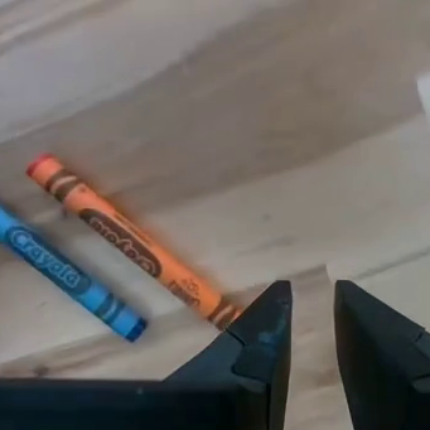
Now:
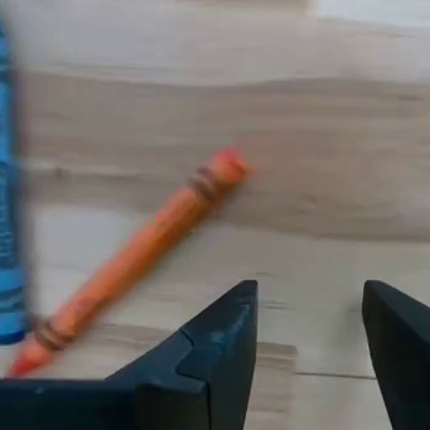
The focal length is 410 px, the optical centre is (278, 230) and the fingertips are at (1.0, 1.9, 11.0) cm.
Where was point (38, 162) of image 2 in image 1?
[41, 214]
